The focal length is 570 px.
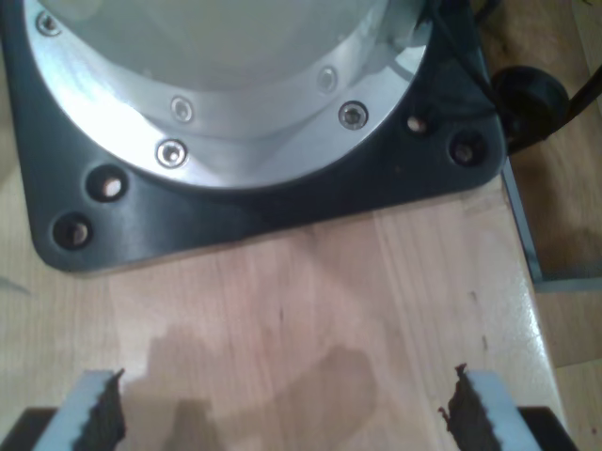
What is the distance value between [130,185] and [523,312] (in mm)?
125

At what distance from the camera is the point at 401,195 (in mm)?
174

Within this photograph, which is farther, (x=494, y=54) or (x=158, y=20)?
(x=494, y=54)

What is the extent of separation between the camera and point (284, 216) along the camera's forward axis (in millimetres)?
173

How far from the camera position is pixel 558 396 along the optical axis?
0.572 ft

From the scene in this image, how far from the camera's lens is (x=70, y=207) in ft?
0.567

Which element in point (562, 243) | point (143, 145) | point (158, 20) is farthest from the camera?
point (562, 243)

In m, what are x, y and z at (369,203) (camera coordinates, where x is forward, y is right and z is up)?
(0.173, 0.020, 0.008)

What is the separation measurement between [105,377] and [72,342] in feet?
0.200

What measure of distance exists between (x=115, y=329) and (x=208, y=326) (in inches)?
1.10

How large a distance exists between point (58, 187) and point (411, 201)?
0.106 meters

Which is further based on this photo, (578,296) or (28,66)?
(578,296)

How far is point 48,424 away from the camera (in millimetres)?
105

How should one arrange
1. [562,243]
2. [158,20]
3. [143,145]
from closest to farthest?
[158,20] → [143,145] → [562,243]

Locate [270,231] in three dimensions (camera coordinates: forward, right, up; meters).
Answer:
(0.173, -0.010, 0.000)

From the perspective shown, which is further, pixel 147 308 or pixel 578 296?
pixel 578 296

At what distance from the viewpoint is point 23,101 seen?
0.576 ft

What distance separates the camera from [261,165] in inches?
6.45

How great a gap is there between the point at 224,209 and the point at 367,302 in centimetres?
5.2

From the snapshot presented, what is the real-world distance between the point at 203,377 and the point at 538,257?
816mm

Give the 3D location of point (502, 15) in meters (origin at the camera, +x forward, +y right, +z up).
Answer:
(0.962, 0.334, 0.357)

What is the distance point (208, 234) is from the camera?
173 mm

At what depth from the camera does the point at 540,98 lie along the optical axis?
0.171m
